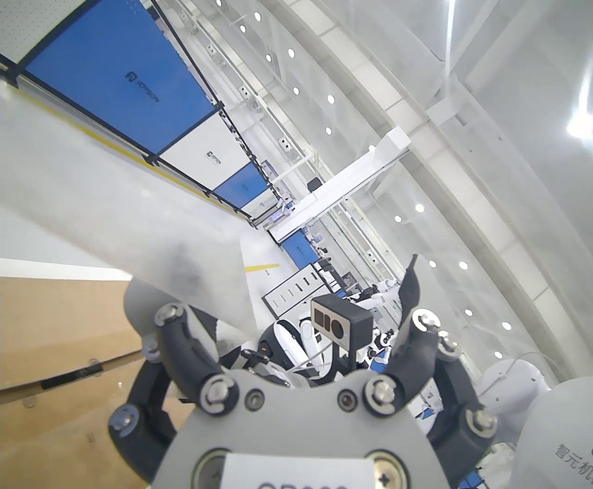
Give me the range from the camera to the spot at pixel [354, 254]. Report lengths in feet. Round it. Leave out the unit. 26
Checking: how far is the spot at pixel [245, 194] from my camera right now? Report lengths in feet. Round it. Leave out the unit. 15
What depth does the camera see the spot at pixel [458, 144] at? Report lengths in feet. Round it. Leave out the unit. 19
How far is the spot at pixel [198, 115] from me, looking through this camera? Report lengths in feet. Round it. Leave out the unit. 8
